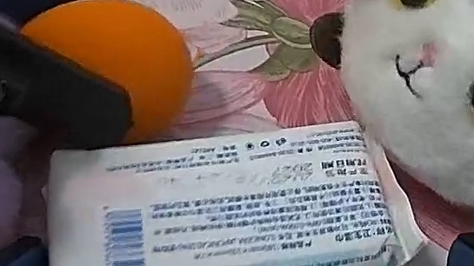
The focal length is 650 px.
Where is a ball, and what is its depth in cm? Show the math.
Pixel: (119, 40)
Opposite edges: (70, 2), (180, 113)
Span in the image = √((180 − 70)² + (113 − 2)²) = 156 px
Real span ≈ 4.1 cm
Depth = focal length × real span / span in the image = 650 × 4.1 / 156 = 17.1 cm
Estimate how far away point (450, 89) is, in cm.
13.1
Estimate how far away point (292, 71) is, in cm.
21.1
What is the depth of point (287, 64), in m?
0.213
